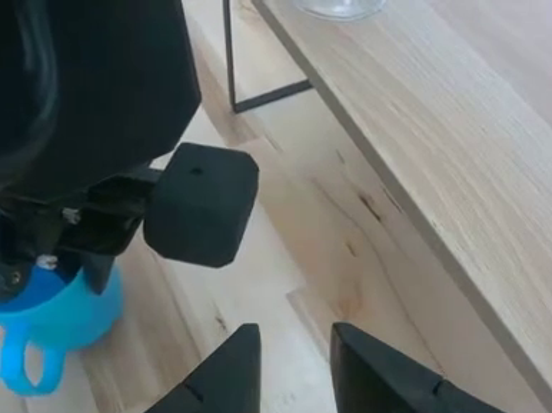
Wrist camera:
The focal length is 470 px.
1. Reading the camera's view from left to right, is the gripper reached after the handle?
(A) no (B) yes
B
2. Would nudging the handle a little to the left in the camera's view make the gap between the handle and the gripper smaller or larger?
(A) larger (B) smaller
A
